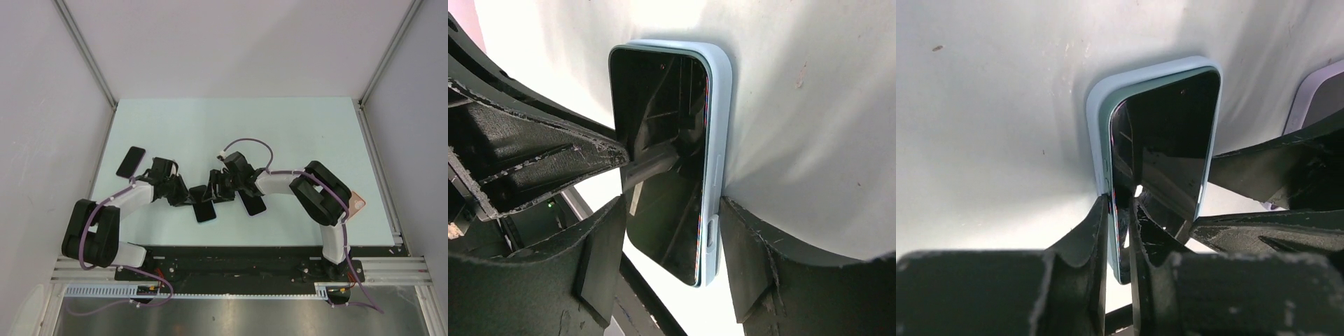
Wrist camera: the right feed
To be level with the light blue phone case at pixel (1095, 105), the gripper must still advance 1.6 cm.
